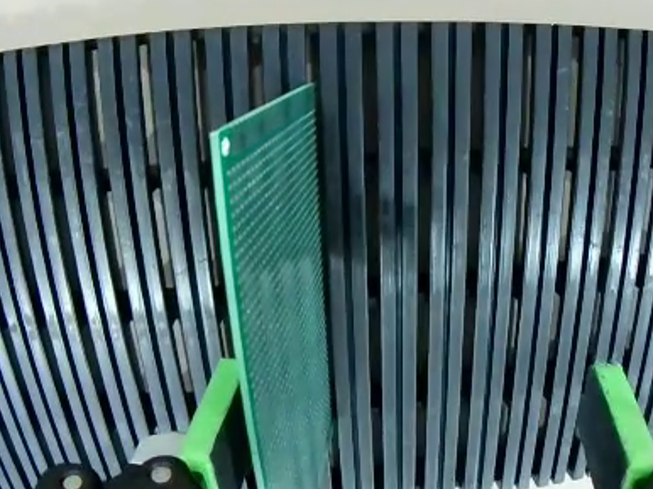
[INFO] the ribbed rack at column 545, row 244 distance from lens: 7.4 inches
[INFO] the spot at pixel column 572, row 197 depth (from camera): 7.2 inches
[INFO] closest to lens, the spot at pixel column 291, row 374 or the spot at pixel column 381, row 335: the spot at pixel column 291, row 374
